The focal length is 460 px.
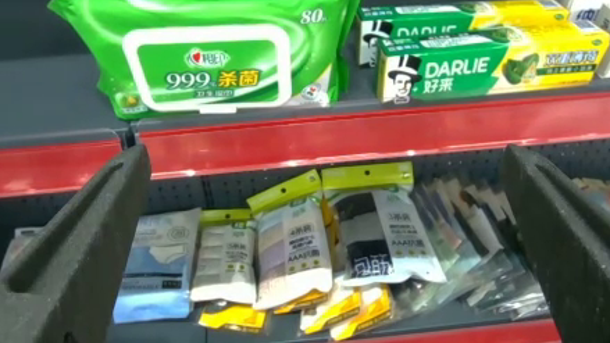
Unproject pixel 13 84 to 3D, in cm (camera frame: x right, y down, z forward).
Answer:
(-27.7, -8.3, 42.4)

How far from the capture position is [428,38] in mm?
392

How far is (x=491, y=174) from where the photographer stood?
90.1cm

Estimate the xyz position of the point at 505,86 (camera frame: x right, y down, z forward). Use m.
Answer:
(0.176, -0.075, 0.411)

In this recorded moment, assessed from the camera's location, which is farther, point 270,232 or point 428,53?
point 270,232

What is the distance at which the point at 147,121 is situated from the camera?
1.208 feet

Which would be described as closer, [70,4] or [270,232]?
[70,4]

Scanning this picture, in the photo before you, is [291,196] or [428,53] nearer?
[428,53]

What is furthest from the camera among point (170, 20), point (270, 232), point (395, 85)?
point (270, 232)

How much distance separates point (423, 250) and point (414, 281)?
5.0 centimetres

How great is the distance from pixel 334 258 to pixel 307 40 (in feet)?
1.51

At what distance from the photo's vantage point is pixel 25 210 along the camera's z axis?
2.609 ft

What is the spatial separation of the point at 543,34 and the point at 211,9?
0.934ft

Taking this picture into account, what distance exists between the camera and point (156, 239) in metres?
0.76

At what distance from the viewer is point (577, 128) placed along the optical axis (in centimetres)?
43.2

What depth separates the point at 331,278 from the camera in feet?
2.27

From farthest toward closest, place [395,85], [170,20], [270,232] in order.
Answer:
[270,232] → [395,85] → [170,20]

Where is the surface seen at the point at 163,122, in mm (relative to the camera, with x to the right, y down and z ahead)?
(-114, -39, 366)

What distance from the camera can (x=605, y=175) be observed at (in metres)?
0.96

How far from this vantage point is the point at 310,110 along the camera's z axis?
38.3 cm

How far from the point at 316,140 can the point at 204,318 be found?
1.453ft

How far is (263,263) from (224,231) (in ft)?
0.31

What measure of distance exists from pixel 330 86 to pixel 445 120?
109 mm
